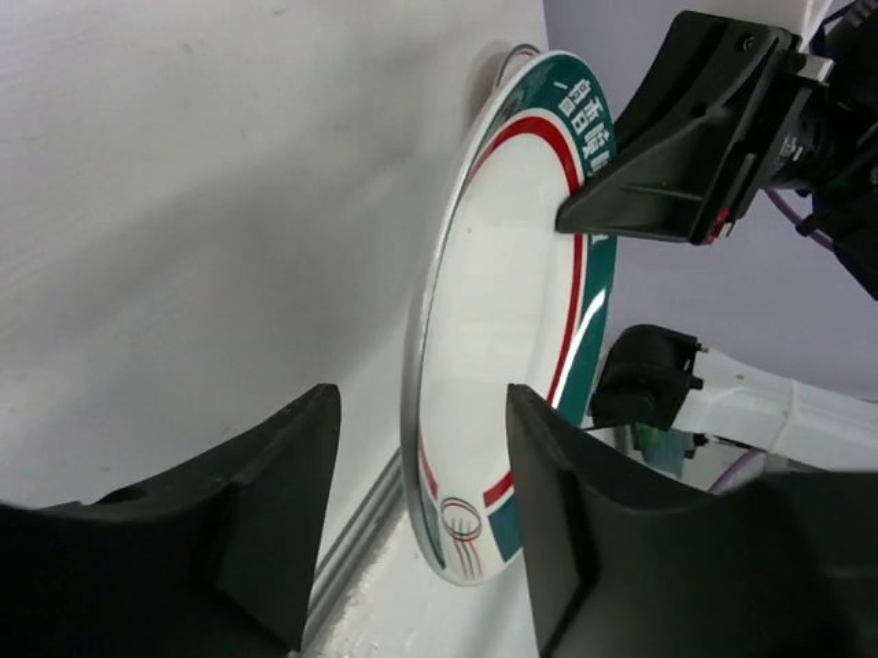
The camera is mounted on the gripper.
Is the plate located at x=511, y=302 on the gripper's line, within 2.4 cm? True or false?

false

What's the forward offset of the plate located at x=511, y=302 from the fingertips along the tool axis? No need to be exact.

8 cm

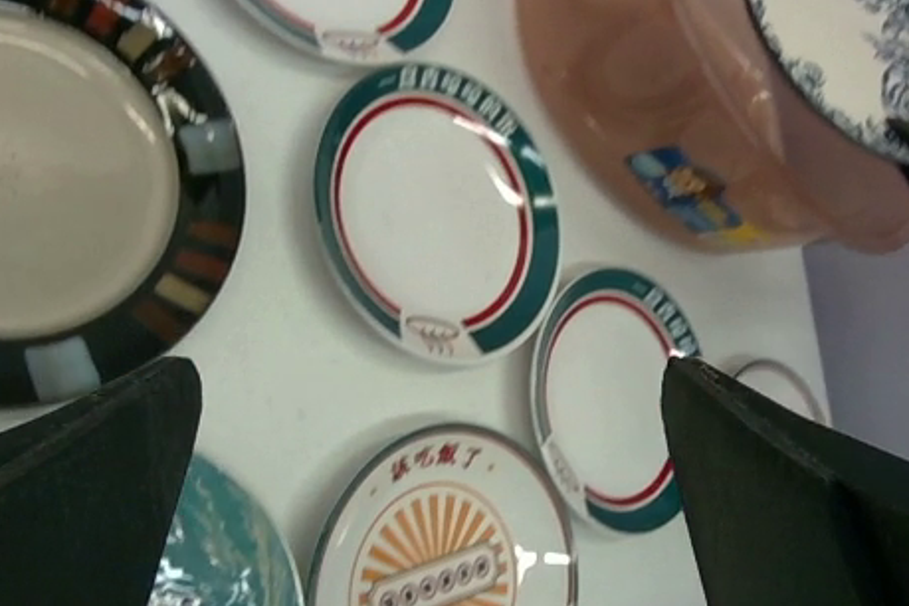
What's the forward offset of the lettered-rim plate located at x=349, y=48 from the fingertips along the tool axis? No need to be exact.

34 cm

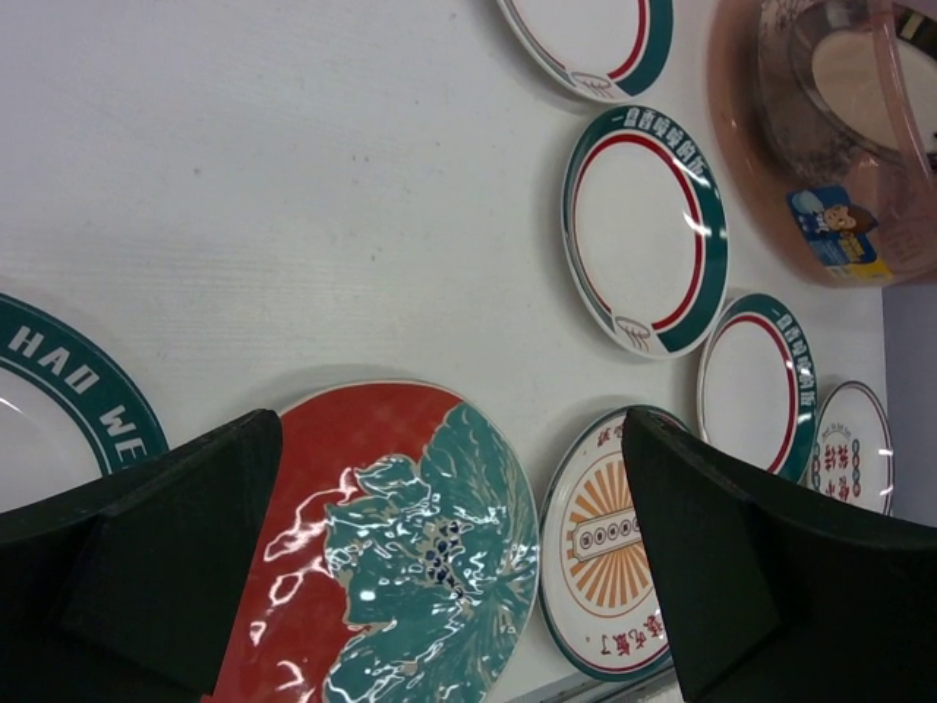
What's the forward offset of the teal-rimmed plate located at x=76, y=421 from the fingertips along the tool axis? No need to be exact.

5 cm

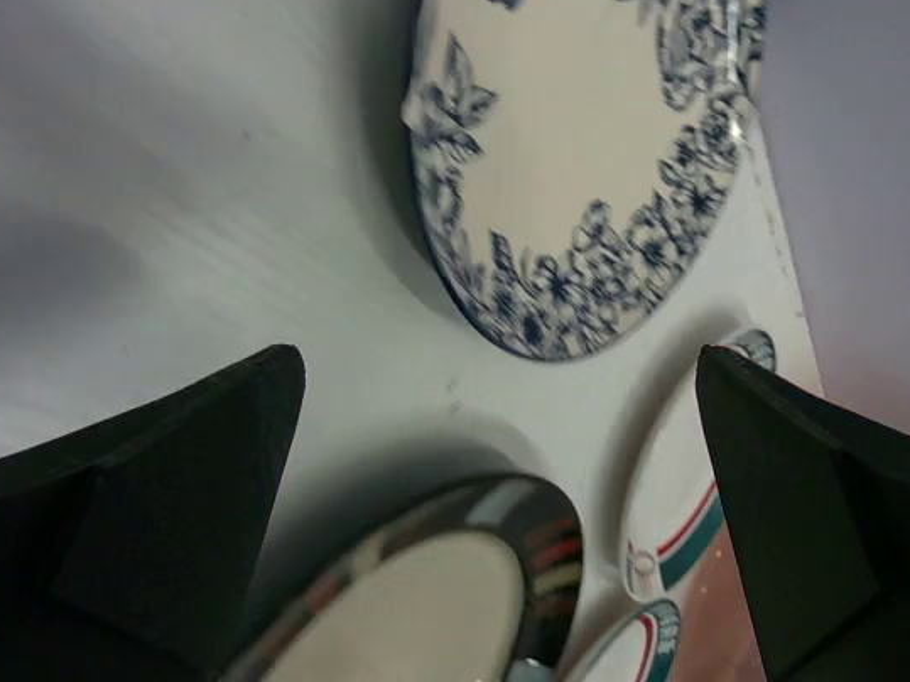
What's the forward offset of the plate located at x=591, y=24 from the fingertips along the tool axis? No need to be exact.

15 cm

